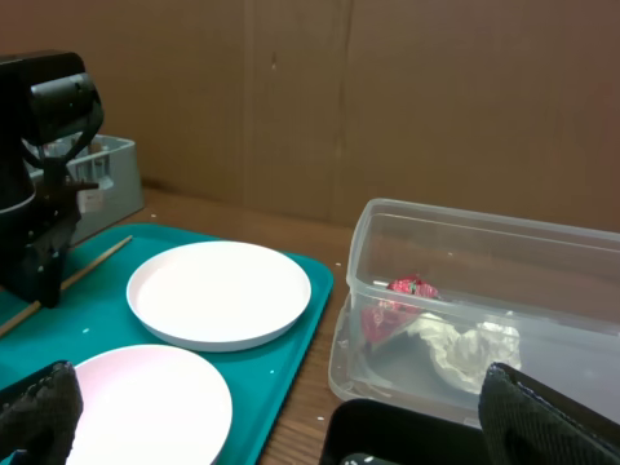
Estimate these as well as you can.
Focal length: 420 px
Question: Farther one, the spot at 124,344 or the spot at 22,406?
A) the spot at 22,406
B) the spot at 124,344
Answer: B

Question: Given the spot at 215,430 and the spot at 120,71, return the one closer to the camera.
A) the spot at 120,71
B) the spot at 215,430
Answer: B

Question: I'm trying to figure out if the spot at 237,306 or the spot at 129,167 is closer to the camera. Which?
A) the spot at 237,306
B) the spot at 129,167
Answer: A

